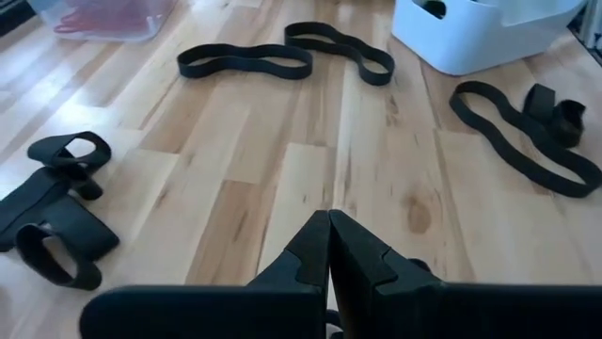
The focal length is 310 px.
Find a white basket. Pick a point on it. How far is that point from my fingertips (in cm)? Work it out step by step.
Where the fingertips would meet: pixel (331, 225), depth: about 11.0 cm
White basket: pixel (490, 32), depth: about 30.4 cm
Ahead = object depth - fingertip depth = 30.4 - 11.0 = 19.4 cm
Right of the fingertips: about 17.9 cm
Down from the fingertips: about -15.9 cm
Distance = sqrt(ahead^2 + right^2 + down^2) = sqrt(19.4^2 + 17.9^2 + (-15.9)^2) = 30.8 cm
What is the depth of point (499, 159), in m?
0.268
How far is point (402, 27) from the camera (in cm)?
37.5
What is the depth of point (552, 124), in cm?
28.2
